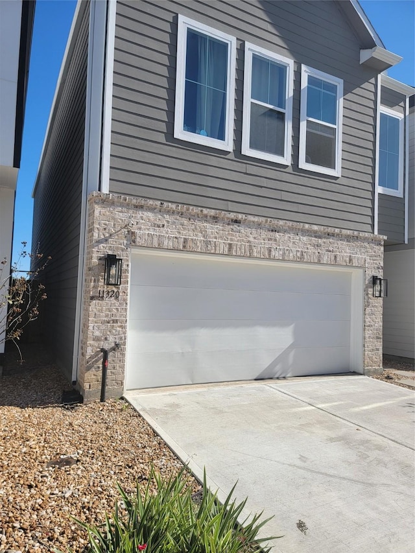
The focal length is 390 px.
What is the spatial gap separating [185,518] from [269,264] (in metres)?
5.23

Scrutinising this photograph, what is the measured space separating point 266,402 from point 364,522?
109 inches

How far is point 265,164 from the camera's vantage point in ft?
23.0

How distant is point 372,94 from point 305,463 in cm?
785

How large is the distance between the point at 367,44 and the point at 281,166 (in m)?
3.64

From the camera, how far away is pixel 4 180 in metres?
6.31

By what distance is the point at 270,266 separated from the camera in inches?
283

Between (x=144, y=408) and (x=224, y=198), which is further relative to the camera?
(x=224, y=198)

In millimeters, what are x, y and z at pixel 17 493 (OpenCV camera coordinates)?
(-1422, 1623, 2910)

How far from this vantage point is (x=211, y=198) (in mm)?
6441

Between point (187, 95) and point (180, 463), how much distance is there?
5390 mm

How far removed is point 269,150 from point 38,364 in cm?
640

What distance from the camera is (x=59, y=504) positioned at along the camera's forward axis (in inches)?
111

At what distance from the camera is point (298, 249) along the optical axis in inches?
286

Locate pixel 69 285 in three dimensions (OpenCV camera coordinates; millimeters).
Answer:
(-2551, 167, 7180)

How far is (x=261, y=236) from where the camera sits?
270 inches

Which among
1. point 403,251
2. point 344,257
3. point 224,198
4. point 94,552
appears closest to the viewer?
point 94,552

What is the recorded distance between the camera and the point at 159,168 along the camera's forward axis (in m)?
5.98

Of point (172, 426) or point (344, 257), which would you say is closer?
point (172, 426)

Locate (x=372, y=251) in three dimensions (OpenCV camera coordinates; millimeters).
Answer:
(3478, -519, 8211)

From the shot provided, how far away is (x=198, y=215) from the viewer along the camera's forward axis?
20.5ft

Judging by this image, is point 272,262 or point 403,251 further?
point 403,251

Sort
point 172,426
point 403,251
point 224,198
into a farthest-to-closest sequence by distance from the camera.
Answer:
1. point 403,251
2. point 224,198
3. point 172,426
